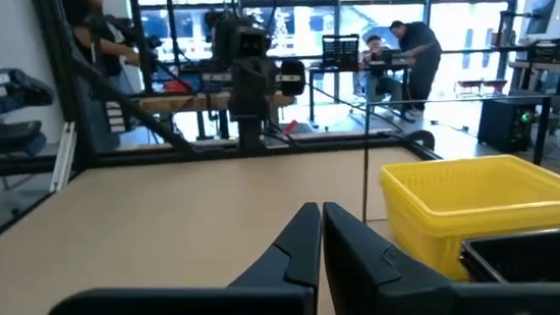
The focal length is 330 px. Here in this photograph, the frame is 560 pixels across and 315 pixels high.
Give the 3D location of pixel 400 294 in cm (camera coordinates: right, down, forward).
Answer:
(1.9, 2.1, 5.0)

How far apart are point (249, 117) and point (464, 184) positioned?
0.43 meters

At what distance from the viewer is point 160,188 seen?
563 mm

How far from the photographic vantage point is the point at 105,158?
690 mm

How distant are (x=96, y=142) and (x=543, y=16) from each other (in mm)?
4087

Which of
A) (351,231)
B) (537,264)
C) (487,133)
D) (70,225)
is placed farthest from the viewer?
(487,133)

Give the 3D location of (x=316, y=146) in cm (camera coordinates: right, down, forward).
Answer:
(8.1, -2.5, 73.4)

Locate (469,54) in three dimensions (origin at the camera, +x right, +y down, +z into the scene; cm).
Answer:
(203.1, -110.0, 345.2)

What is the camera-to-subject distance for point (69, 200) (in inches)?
20.86

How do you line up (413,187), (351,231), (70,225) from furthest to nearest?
(70,225)
(413,187)
(351,231)

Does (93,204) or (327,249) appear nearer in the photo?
(327,249)

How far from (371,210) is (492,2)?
397.9 cm

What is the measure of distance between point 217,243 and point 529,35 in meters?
4.08

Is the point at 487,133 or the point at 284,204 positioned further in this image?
the point at 487,133

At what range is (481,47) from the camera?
3489 mm

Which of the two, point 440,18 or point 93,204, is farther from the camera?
point 440,18

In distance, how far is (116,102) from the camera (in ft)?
2.37

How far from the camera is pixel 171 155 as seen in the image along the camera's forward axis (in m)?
0.69

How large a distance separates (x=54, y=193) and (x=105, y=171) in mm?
90

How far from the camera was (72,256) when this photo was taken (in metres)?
0.39

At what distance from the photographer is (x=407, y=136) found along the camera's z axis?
0.74 meters

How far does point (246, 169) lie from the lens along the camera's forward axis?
623 mm

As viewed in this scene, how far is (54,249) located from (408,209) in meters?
0.41
